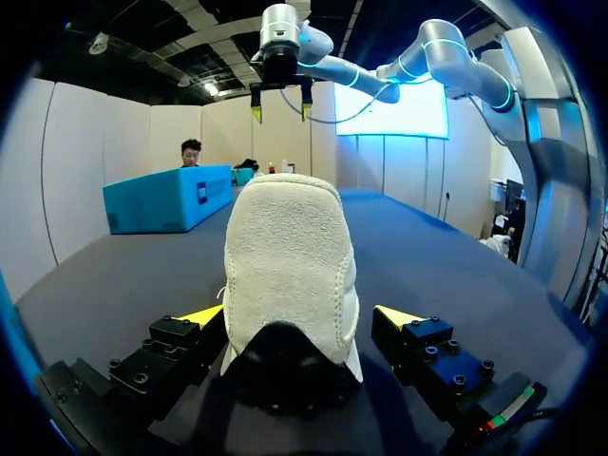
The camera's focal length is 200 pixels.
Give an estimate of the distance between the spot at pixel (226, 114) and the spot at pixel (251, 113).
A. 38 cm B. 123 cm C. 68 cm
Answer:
A.
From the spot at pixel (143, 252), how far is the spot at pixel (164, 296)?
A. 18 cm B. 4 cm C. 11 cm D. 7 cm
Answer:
A.
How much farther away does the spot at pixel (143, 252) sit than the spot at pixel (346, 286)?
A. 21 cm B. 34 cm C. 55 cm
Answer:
A.
